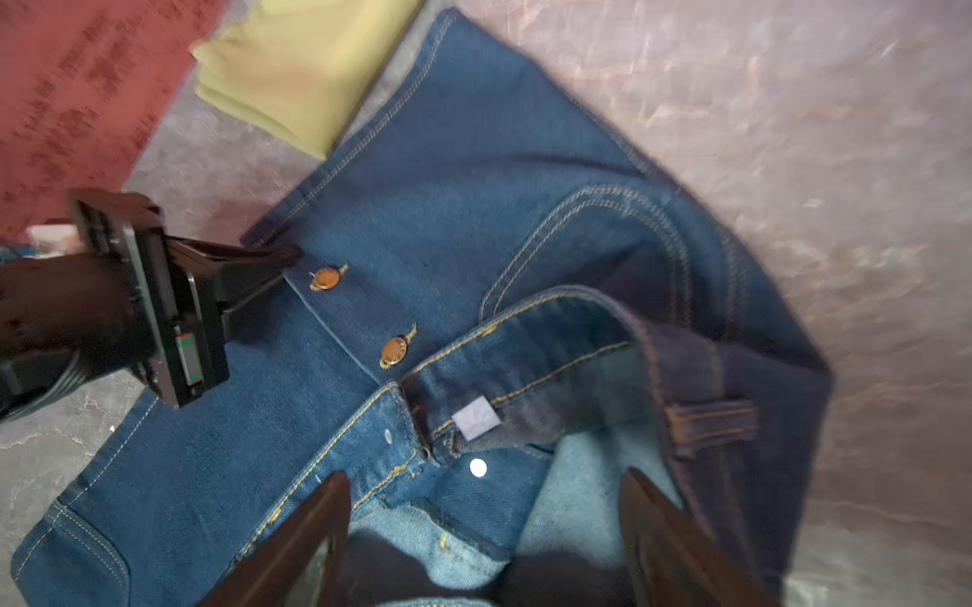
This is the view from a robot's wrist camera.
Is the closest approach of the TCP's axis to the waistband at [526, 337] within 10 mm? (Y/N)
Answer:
N.
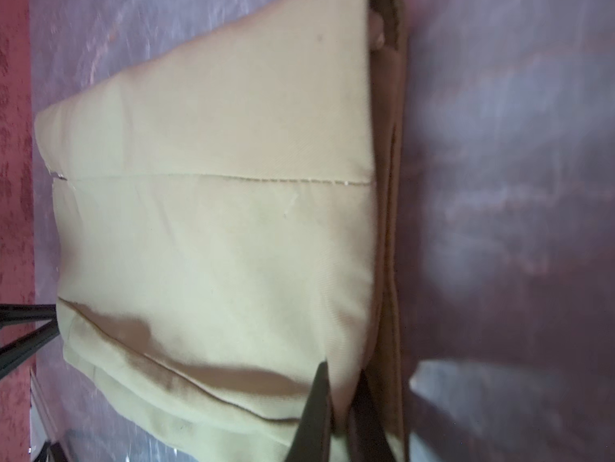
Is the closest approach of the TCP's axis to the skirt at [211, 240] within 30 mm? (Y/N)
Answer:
N.
